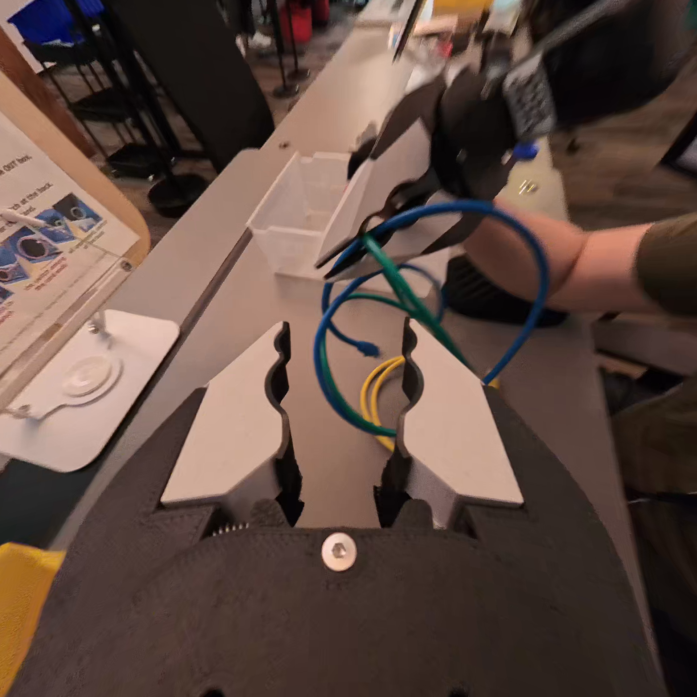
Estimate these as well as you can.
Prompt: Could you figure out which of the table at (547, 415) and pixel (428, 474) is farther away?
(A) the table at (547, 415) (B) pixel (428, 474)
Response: A

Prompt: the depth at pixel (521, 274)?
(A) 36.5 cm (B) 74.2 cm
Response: A

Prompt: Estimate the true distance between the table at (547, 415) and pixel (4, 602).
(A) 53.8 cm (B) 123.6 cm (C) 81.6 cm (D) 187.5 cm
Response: A

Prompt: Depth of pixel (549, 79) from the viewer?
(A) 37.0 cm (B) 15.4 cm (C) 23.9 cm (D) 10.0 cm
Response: B

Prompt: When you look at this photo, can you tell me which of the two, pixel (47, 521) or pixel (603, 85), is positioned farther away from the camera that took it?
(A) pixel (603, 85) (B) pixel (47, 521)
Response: B

